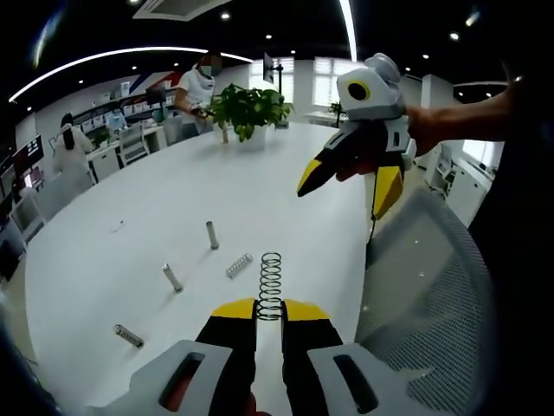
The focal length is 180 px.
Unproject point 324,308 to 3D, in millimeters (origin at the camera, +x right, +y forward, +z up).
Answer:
(74, 232, -133)

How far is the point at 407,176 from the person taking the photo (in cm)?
281.2

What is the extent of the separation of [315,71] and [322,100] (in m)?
1.034

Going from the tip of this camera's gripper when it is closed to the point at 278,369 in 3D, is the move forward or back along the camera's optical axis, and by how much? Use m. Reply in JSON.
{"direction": "forward", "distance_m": 0.047}

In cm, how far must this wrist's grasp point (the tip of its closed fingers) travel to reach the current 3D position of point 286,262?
19.3

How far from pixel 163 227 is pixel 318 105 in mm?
5771

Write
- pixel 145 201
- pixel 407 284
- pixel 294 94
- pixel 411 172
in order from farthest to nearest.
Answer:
pixel 294 94, pixel 411 172, pixel 145 201, pixel 407 284

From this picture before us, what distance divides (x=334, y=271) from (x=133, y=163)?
1145 mm

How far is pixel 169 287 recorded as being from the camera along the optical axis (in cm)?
25.0

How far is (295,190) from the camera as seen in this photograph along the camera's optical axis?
51.2 centimetres

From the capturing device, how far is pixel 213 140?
106.2cm

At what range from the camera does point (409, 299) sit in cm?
20.6

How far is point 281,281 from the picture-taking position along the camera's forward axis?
0.900ft

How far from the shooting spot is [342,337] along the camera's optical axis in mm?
194

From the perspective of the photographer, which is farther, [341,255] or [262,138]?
[262,138]

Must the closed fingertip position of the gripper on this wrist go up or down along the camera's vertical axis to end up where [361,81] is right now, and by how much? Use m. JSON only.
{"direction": "up", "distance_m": 0.202}

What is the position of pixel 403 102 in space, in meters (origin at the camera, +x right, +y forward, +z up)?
(0.155, 0.143, 0.135)

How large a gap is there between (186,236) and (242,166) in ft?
1.258

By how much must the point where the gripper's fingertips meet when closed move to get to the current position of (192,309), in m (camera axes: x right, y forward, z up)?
(-0.121, 0.109, -0.078)

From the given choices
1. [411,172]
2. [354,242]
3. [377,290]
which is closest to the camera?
[377,290]

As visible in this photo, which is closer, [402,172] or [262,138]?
[402,172]

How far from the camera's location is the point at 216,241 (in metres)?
0.325

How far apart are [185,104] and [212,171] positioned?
3.427 feet

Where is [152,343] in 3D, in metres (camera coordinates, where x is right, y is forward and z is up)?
(-0.168, 0.168, -0.178)

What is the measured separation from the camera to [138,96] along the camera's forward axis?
3462mm

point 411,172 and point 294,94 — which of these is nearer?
point 411,172

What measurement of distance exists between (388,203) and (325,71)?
237.75 inches
